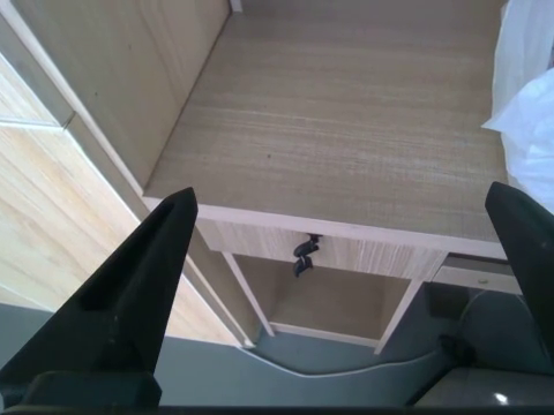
Please tell me the depth of the spot at (207, 383) as seen from the camera.
The camera depth at the spot at (207, 383) is 94.5 centimetres.
Please tell me the depth of the spot at (417, 138) as seen from the camera.
The camera depth at the spot at (417, 138) is 39.2 centimetres.
Please tell me the depth of the spot at (126, 349) as seen from the camera.
The camera depth at the spot at (126, 349) is 8.4 centimetres.
Please tell me the depth of the spot at (80, 341) as seen from the camera.
The camera depth at the spot at (80, 341) is 7.6 centimetres.
